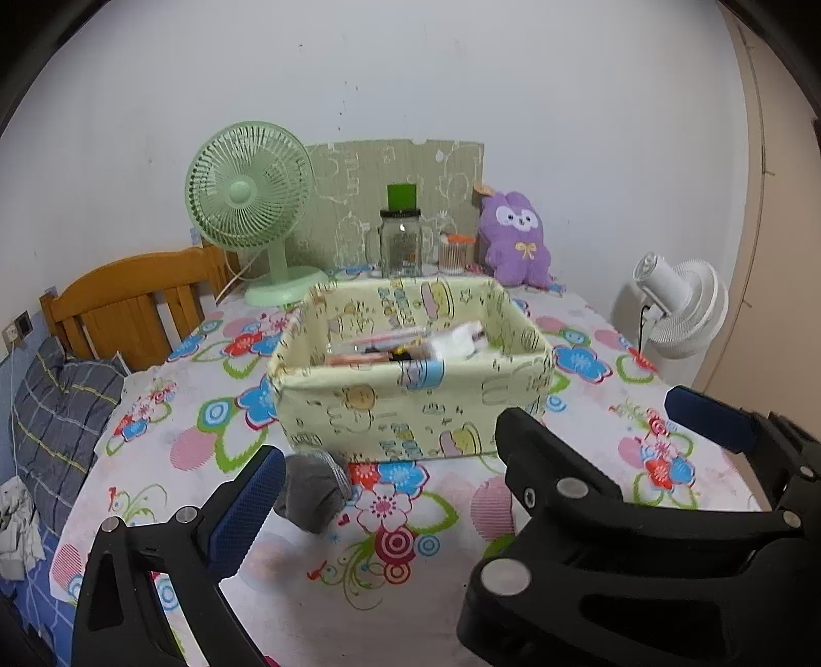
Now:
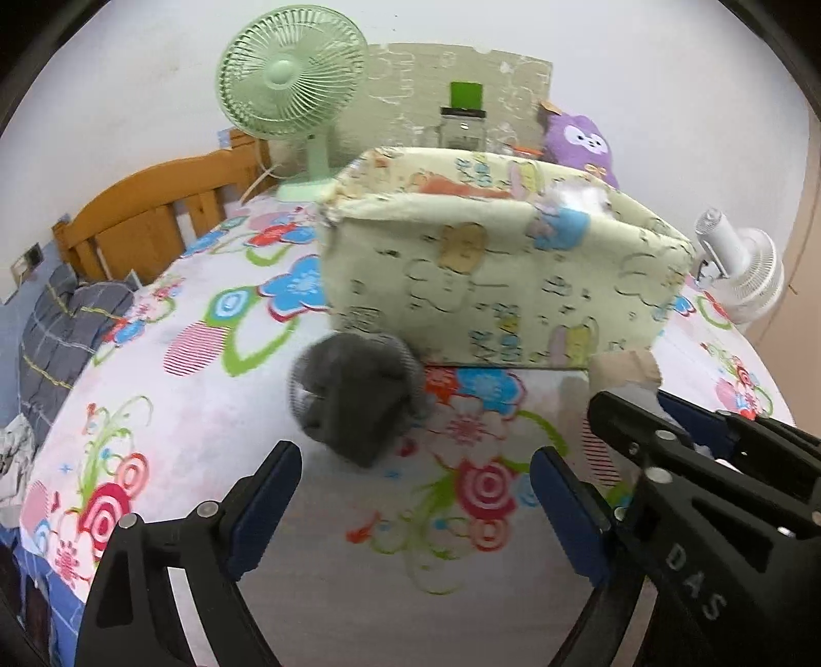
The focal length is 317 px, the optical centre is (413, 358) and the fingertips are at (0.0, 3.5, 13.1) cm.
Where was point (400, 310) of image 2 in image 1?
[329, 433]
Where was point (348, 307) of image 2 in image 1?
[296, 433]
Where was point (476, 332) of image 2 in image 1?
[384, 442]
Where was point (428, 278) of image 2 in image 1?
[342, 415]
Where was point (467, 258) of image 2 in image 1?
[365, 401]
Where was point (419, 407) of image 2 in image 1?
[348, 495]
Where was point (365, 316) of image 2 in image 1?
[307, 437]
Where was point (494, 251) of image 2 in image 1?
[381, 396]
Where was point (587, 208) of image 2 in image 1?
[454, 348]
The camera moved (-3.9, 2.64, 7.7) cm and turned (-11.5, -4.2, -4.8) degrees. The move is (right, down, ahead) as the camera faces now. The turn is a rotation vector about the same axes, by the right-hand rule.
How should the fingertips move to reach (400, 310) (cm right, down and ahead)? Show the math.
Same point in image 1: (329, 433)
Lens distortion: too large to triangulate
Depth ~ 14.1 cm
Right of the camera = (x - centre x) * depth / focal length = (400 - 413) * 14.1 / 317 = -0.6 cm
Down from the camera = (y - centre y) * depth / focal length = (310 - 358) * 14.1 / 317 = -2.1 cm
From the fingertips = (right, down, depth) - fingertips = (-0.6, -2.1, 14.1) - (0.0, 3.5, 13.1) = (-0.6, -5.6, 1.0) cm
Would closing now pinch that exact spot? no
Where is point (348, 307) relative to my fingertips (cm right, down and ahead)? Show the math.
Same point in image 1: (296, 433)
Lens distortion: too large to triangulate
Depth ~ 14.2 cm
Right of the camera = (x - centre x) * depth / focal length = (348 - 413) * 14.2 / 317 = -2.9 cm
Down from the camera = (y - centre y) * depth / focal length = (307 - 358) * 14.2 / 317 = -2.3 cm
From the fingertips = (right, down, depth) - fingertips = (-2.9, -2.3, 14.2) - (0.0, 3.5, 13.1) = (-2.9, -5.8, 1.1) cm
Would closing now pinch that exact spot? no
